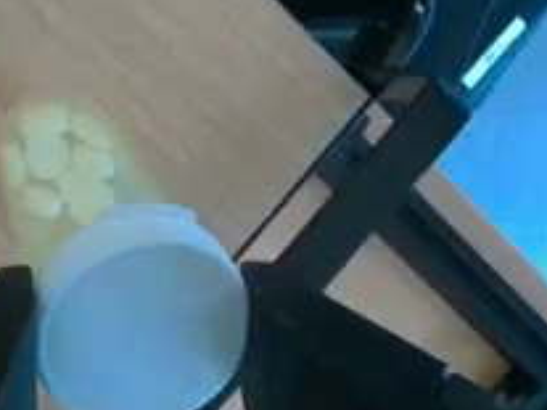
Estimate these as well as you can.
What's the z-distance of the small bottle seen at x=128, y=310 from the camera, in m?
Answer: 0.096 m
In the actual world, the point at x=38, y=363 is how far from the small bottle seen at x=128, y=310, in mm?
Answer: 12 mm
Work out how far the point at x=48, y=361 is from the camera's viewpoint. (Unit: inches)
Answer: 3.7 in
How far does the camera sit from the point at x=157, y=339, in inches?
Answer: 3.9 in
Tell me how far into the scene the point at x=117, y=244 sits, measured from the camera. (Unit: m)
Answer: 0.094 m
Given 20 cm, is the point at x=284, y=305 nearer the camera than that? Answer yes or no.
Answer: Yes
